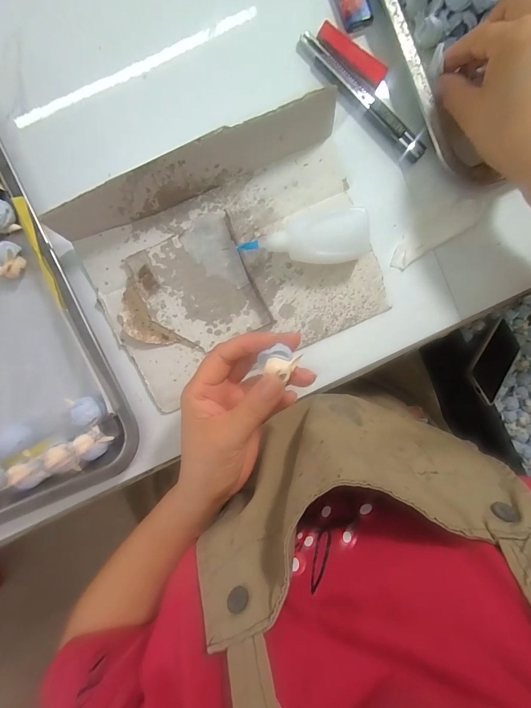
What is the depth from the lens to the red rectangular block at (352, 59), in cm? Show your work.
Edges: (319, 29), (383, 80)
Real size across the line of sight ≈ 6.7 cm
Size in the image = √((383 − 319)² + (80 − 29)²) = 82 px
Focal length ≈ 340 px
Distance = focal length × real size / size in the image = 340 × 6.7 / 82 = 27.8 cm
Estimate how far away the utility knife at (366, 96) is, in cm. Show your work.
Edges: (301, 34), (421, 157)
Real size across the line of sight ≈ 14.2 cm
Size in the image = √((421 − 301)² + (157 − 34)²) = 172 px
Distance = focal length × real size / size in the image = 340 × 14.2 / 172 = 28.1 cm
